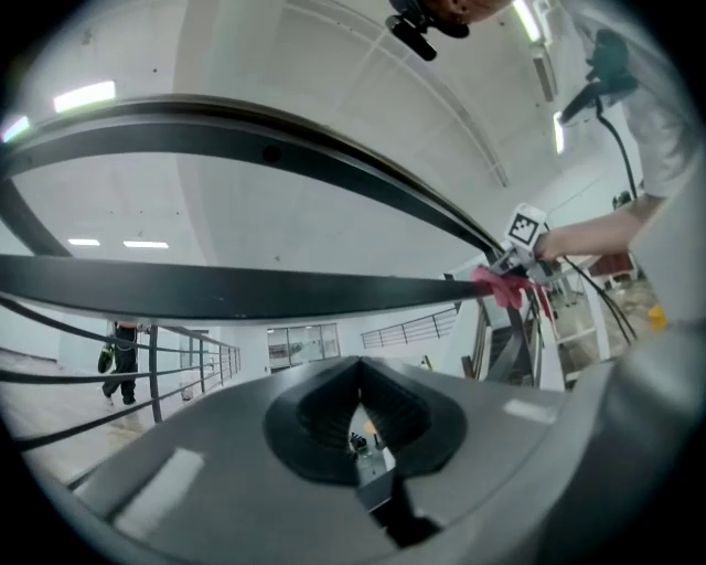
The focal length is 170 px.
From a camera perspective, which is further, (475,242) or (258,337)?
(258,337)

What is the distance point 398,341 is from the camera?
19.724 feet

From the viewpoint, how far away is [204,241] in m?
1.75

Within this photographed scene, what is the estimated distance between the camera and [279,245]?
3.35 metres

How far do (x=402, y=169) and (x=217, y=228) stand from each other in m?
2.50

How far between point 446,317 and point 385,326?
2653mm

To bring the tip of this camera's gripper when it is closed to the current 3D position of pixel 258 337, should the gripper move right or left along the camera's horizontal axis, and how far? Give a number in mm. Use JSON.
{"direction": "left", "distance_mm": 3640}

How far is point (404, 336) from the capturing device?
587.4cm

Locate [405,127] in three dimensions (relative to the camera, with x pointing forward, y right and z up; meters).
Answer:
(1.843, 0.747, 2.075)

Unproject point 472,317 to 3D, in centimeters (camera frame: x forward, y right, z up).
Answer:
(326.4, 275.1, -100.0)

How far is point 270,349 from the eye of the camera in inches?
231.07

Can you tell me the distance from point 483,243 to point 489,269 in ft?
0.73

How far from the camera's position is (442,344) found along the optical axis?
461.6cm

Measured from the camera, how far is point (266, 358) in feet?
18.11

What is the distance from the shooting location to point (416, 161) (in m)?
2.37

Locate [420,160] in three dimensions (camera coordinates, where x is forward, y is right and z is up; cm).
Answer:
(235.4, 114.2, 189.7)

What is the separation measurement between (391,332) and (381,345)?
814 millimetres

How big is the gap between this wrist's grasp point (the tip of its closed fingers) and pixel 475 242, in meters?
0.58

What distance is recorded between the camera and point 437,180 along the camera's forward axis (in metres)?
2.75

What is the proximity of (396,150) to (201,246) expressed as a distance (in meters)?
3.17

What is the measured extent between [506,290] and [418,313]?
5.83 m
